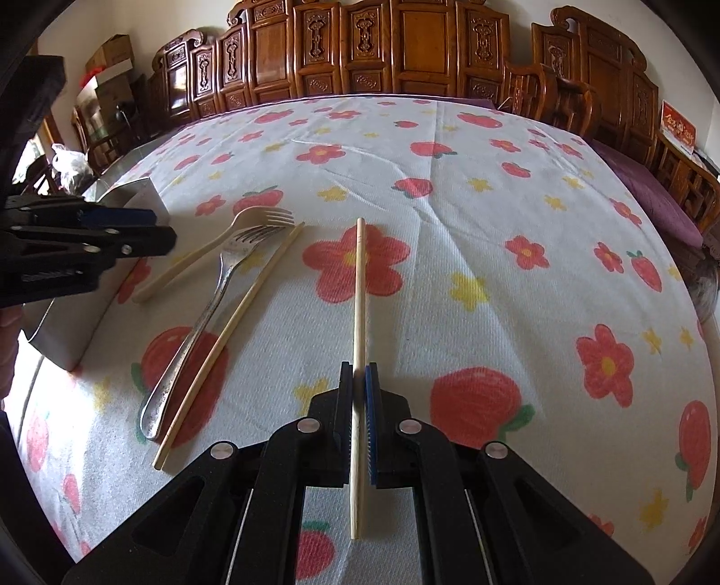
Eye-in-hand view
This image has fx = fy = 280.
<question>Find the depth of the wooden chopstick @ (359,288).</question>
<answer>Looks like 0.156 m.</answer>
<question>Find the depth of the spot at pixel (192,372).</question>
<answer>Looks like 0.136 m.</answer>
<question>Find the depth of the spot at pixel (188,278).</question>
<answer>Looks like 0.182 m.</answer>
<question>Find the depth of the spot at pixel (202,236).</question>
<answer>Looks like 0.211 m.</answer>
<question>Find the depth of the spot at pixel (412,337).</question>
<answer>Looks like 0.140 m.</answer>
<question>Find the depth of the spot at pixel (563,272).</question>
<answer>Looks like 0.157 m.</answer>
